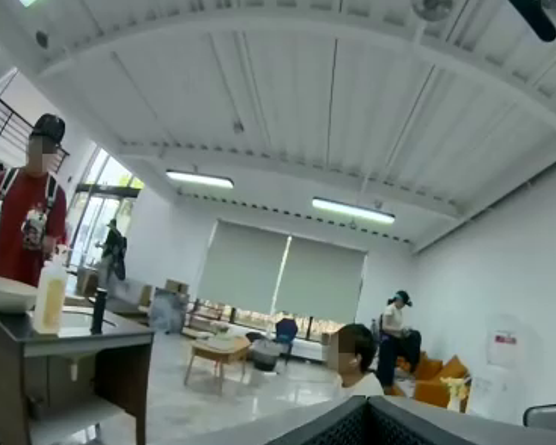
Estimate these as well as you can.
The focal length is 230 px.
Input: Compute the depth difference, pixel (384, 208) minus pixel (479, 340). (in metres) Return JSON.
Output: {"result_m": 1.90}
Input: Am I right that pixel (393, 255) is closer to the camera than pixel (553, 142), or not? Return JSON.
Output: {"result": false}
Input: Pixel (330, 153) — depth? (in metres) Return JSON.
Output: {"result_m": 2.73}
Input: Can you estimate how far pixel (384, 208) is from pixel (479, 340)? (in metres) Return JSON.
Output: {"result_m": 2.40}
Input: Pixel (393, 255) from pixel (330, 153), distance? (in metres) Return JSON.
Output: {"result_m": 2.61}
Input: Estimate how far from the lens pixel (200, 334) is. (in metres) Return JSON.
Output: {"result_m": 2.37}
